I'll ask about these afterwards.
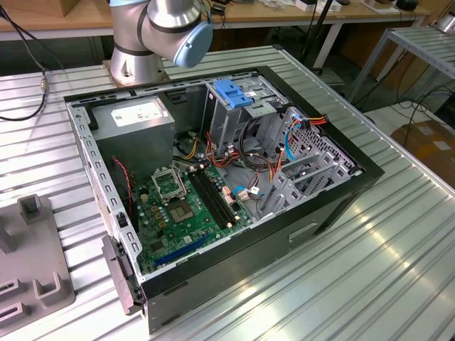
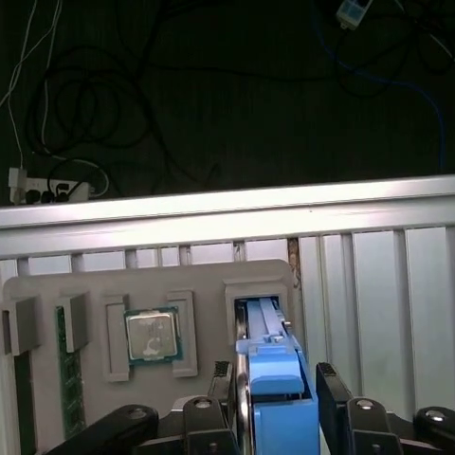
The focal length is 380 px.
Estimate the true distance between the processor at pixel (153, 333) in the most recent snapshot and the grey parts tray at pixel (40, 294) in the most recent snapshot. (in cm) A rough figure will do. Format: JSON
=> {"answer_cm": 9}
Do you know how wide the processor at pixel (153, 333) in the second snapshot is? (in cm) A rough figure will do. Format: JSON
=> {"answer_cm": 4}
